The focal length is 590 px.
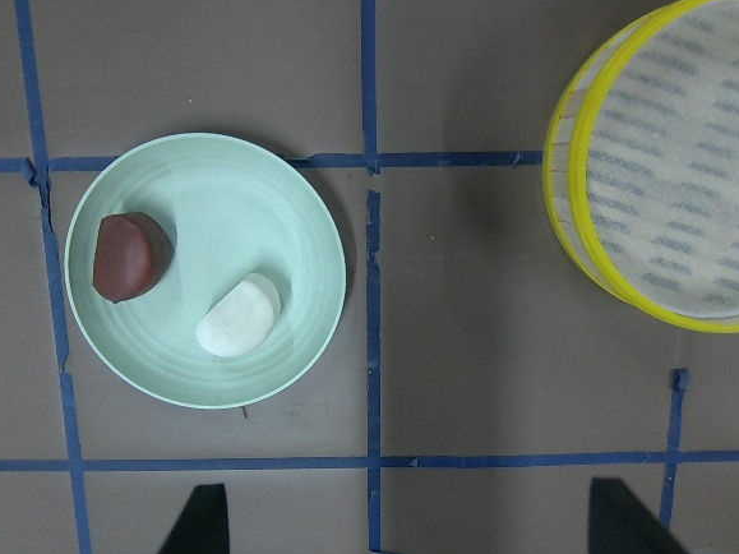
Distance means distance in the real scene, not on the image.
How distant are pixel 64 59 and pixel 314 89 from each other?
0.177m

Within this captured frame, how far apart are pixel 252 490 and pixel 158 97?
31.2 cm

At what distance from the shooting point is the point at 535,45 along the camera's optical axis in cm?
41.8

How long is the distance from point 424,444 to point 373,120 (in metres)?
0.254

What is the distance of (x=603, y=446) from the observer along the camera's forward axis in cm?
47.5

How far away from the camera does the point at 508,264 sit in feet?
1.466

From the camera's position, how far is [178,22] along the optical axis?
412 mm

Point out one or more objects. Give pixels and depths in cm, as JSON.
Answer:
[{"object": "brown bun", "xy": [129, 257], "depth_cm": 40.1}, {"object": "plate", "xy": [241, 194], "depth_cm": 43.0}, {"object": "white bun", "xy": [241, 314], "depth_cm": 40.8}]

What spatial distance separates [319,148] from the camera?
1.408ft

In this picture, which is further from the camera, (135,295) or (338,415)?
(338,415)

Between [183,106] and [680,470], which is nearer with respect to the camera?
[183,106]

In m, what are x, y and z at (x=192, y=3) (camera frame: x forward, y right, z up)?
(0.410, -0.123, 0.189)

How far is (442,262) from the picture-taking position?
0.446m

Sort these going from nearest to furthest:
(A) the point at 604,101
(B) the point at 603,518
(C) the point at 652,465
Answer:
1. (B) the point at 603,518
2. (A) the point at 604,101
3. (C) the point at 652,465

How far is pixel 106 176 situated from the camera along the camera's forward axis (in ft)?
1.327

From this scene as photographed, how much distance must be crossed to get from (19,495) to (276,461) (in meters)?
0.214

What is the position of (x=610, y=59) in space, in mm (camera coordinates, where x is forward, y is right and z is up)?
(362, 146, 132)

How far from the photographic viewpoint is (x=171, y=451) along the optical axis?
1.545 ft
